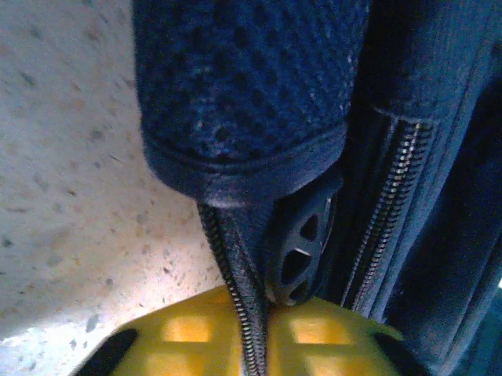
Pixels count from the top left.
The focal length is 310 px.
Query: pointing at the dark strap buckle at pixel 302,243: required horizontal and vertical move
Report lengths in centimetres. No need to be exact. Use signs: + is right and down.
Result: (+1, -3)
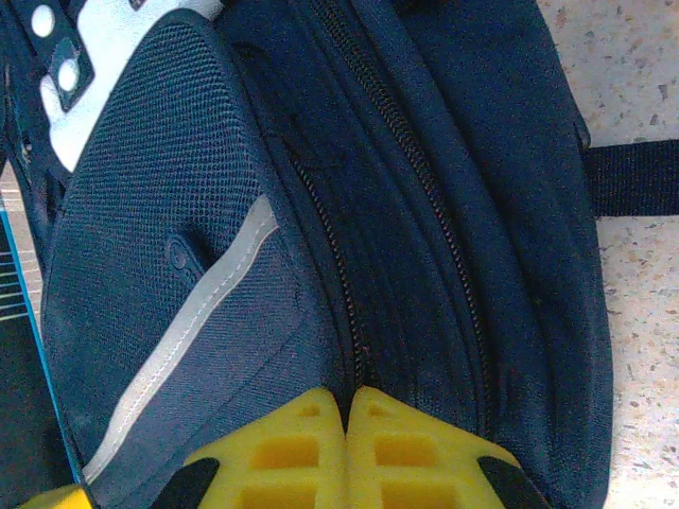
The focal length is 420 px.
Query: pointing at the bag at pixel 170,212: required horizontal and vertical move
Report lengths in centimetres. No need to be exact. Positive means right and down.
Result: (-6, -3)
